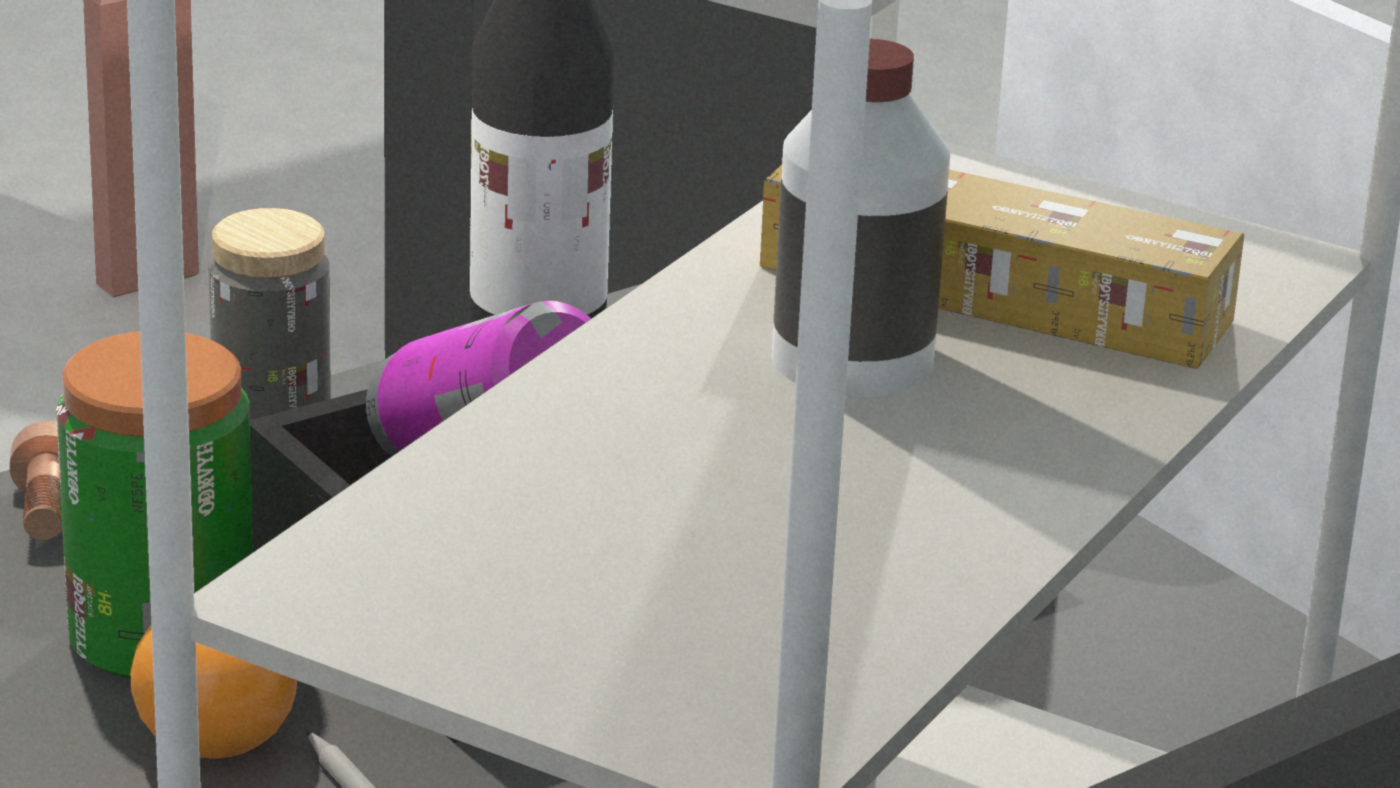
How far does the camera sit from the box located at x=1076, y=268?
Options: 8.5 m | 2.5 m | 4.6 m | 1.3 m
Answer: 1.3 m
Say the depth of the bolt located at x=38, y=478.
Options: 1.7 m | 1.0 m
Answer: 1.7 m
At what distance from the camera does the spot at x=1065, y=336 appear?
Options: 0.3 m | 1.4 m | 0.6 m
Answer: 1.4 m
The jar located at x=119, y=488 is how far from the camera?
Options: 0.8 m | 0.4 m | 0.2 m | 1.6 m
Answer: 1.6 m
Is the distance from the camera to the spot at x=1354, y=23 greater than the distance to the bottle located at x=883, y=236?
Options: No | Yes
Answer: Yes
